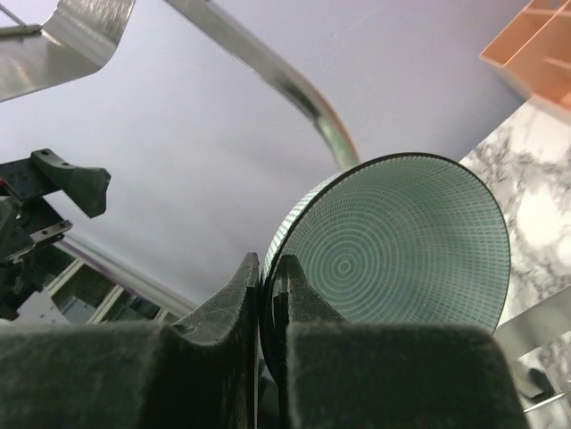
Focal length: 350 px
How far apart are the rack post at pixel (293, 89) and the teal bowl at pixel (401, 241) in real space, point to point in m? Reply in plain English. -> I'd say 0.090 metres.
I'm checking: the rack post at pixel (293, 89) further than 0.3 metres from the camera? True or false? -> false
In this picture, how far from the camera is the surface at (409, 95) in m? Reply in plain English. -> About 0.514 metres from the camera.
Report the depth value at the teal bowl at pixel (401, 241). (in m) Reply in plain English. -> It's roughly 0.173 metres from the lens.
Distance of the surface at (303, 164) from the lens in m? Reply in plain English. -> 0.600 metres from the camera.
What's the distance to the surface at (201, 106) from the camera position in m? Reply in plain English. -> Its depth is about 0.572 metres.
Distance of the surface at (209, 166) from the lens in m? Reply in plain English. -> About 0.629 metres from the camera.
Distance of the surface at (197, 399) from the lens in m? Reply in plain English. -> The camera is 0.043 metres from the surface at (197, 399).
